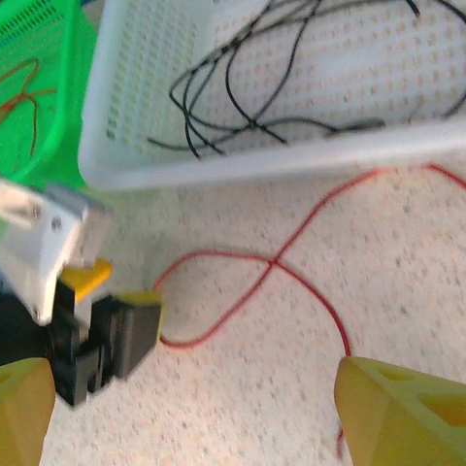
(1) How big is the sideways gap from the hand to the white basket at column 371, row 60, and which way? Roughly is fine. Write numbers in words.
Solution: one hundred thirty-eight millimetres right
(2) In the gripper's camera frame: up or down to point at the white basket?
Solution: up
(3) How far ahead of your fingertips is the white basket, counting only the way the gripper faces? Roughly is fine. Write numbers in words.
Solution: two hundred fifty-one millimetres
